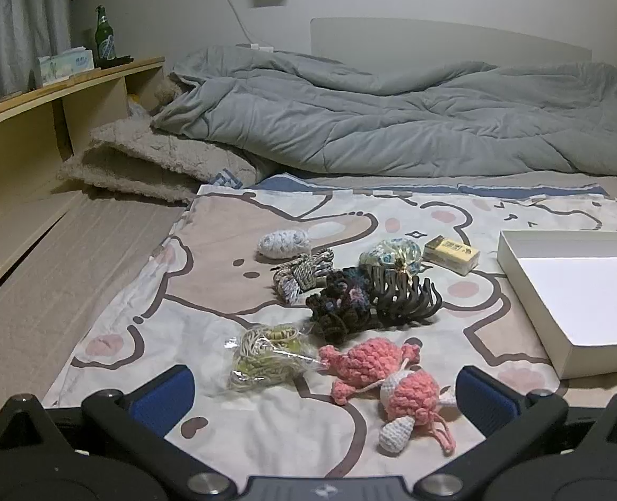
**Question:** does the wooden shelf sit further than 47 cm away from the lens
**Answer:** yes

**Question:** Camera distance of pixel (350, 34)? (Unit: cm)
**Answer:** Depth: 126.2 cm.

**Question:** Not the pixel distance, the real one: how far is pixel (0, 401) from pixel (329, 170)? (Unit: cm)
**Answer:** Around 81.0 cm.

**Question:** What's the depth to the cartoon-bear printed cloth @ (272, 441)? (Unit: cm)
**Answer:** It's about 31.6 cm away.

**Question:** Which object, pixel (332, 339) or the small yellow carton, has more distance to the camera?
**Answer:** The farther one is the small yellow carton.

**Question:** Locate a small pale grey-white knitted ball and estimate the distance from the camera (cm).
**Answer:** (283, 243), 59.9 cm

